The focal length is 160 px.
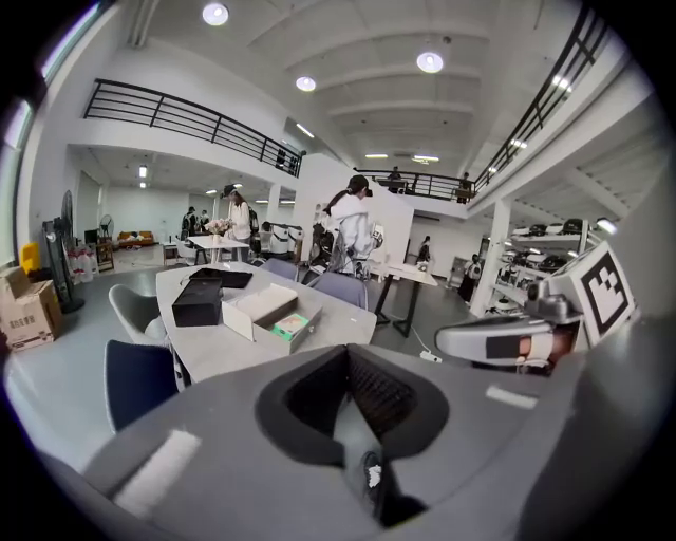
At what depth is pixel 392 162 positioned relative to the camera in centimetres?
567.8

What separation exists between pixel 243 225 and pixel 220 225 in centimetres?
52.0

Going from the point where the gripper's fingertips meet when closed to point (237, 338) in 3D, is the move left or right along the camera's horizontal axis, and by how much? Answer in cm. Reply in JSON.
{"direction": "left", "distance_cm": 31.2}

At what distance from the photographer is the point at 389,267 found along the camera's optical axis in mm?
1731

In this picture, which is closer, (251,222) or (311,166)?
(251,222)

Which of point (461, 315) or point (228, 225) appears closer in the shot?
point (228, 225)

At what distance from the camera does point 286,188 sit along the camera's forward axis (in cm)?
466.3

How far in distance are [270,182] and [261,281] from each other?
14.749ft

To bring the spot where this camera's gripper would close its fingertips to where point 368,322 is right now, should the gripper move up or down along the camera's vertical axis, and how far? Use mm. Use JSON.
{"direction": "down", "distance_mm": 162}

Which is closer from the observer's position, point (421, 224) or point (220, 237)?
point (220, 237)

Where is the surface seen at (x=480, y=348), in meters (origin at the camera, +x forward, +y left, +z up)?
(0.102, -0.119, -0.068)

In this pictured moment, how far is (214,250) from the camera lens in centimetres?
161.1

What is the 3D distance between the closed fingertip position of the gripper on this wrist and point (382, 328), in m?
1.994

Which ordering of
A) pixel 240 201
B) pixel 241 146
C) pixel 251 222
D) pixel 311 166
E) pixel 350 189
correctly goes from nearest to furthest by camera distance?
pixel 350 189 → pixel 240 201 → pixel 251 222 → pixel 241 146 → pixel 311 166

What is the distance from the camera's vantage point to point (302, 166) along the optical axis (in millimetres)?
4618

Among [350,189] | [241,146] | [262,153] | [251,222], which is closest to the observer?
[350,189]

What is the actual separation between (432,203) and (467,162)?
7.892ft

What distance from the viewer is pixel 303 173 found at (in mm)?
4606

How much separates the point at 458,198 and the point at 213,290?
20.440 feet

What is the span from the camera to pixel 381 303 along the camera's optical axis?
1923 millimetres

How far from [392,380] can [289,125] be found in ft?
20.657

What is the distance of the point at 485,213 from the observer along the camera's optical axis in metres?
3.473

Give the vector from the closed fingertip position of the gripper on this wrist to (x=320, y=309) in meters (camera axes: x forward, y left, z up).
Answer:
(0.454, 0.081, -0.091)

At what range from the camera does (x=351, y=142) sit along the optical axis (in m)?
5.601

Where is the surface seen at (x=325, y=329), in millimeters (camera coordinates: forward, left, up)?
(534, 52, -210)

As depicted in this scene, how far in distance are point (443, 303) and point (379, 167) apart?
5.778 m

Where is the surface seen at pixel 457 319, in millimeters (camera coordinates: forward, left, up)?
(2266, -1968, -851)
